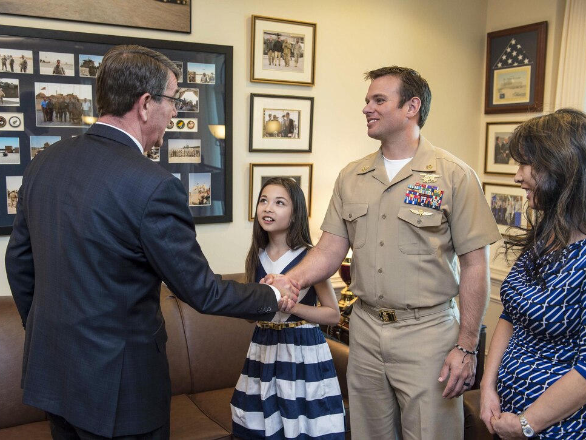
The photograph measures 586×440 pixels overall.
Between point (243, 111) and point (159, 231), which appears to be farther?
point (243, 111)

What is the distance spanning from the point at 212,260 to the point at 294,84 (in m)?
1.27

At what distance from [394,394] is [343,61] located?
2.46 metres

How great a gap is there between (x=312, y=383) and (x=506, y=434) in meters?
0.91

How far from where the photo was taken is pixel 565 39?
379 centimetres

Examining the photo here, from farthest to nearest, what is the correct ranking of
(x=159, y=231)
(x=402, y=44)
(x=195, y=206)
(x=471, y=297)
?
(x=402, y=44) > (x=195, y=206) > (x=471, y=297) > (x=159, y=231)

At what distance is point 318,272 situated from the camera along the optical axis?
2495mm

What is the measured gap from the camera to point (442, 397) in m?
2.18

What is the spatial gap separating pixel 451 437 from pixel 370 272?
70 cm

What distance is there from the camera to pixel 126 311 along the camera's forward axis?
5.45ft

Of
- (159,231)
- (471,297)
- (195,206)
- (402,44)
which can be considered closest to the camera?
(159,231)

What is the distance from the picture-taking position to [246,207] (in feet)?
12.2

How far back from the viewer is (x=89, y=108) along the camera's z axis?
318 cm

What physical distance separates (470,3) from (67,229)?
383 centimetres

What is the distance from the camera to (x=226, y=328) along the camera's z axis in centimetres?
337

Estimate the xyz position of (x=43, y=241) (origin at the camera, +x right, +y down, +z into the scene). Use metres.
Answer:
(-0.74, 0.06, 1.68)

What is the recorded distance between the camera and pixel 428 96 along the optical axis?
2419 mm

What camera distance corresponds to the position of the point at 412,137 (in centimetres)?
237

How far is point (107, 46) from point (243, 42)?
84 centimetres

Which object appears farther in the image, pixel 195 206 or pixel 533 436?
pixel 195 206

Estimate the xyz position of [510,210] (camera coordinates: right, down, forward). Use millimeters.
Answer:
(1605, -67, 4249)

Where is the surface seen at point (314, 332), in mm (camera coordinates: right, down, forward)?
(97, 499, 2547)

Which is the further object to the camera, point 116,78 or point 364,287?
point 364,287
